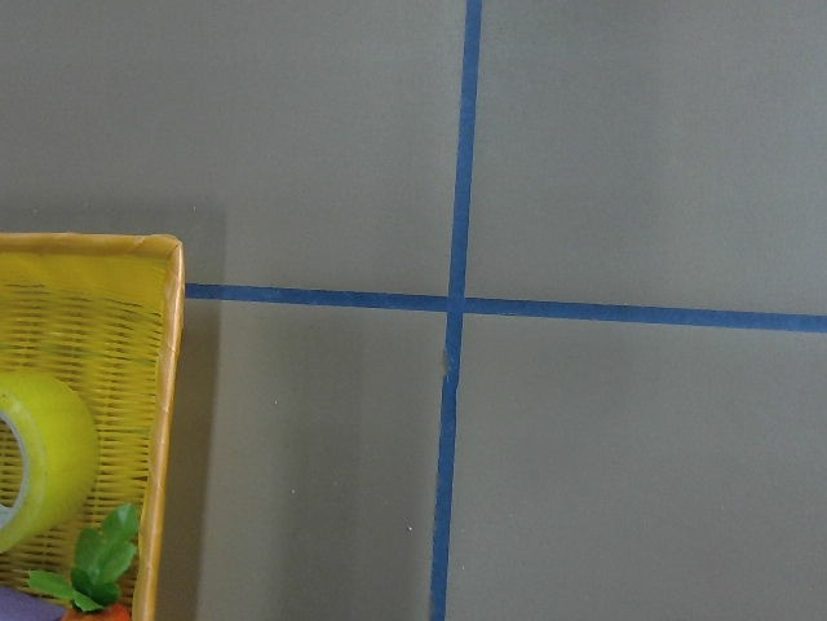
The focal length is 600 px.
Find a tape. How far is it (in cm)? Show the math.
Position in the image: (47, 417)
Endpoints: (49, 377), (49, 528)
Apparent size = 528 - 377 = 151 px
True size: about 9.3 cm
Distance = focal length * true size / apparent size = 600 * 9.3 / 151 = 37.0 cm
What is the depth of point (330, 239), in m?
0.394
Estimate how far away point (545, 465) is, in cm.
36.8
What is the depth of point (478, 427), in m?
0.374
